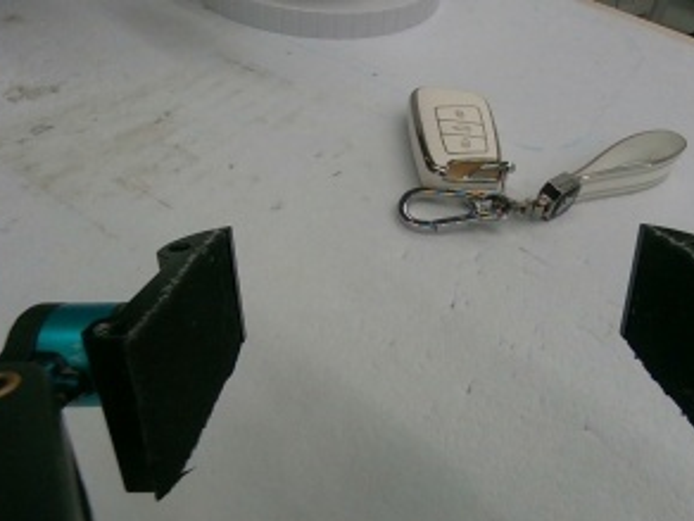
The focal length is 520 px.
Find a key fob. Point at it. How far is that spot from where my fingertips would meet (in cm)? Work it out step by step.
Where the fingertips would meet: pixel (432, 315), depth ≈ 11.2 cm
Key fob: pixel (452, 132), depth ≈ 22.4 cm
Forward = object depth - fingertip depth = 22.4 - 11.2 = 11.2 cm
Right of the fingertips ≈ 1.8 cm
Down from the fingertips ≈ -7.3 cm
Distance = sqrt(forward^2 + right^2 + down^2) = sqrt(11.2^2 + 1.8^2 + (-7.3)^2) = 13.5 cm
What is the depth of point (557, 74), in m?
0.303
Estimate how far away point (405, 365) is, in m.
0.166
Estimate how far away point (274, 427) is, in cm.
14.8
